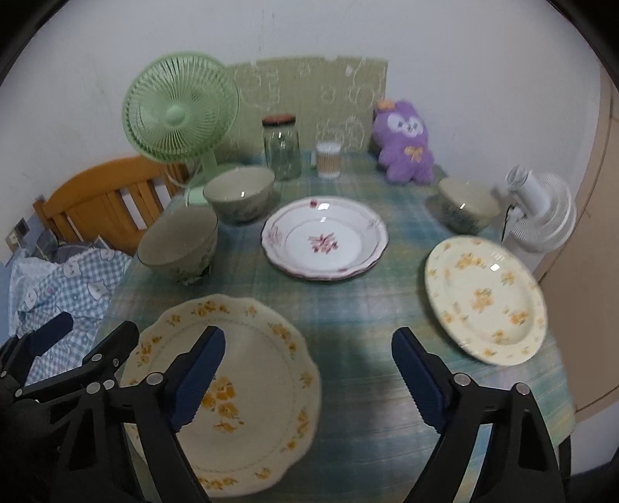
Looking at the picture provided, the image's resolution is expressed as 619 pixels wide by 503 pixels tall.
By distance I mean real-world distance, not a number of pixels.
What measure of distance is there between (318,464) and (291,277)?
0.743 feet

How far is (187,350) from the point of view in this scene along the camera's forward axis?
23.2cm

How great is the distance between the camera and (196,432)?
172 millimetres

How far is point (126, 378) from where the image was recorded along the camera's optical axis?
0.588ft

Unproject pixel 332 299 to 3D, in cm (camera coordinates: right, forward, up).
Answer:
(3.0, 28.6, -4.1)

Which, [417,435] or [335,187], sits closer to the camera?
[417,435]

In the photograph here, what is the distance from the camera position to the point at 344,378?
21.8 centimetres

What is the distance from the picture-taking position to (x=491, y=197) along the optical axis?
32.9 cm

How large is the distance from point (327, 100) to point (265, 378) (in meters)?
0.581

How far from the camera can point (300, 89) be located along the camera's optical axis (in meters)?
0.456

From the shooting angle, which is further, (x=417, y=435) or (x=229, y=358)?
(x=229, y=358)

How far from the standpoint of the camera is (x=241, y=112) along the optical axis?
1.614ft

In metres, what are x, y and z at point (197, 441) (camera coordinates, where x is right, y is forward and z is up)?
(-0.106, 0.165, -0.170)

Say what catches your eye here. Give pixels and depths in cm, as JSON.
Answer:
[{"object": "counter", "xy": [348, 329], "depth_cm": 25.7}]

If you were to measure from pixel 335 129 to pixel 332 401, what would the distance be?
0.581 m

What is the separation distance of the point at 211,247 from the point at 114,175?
616 mm

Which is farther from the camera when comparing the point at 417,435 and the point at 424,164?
the point at 424,164

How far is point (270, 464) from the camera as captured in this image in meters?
0.143
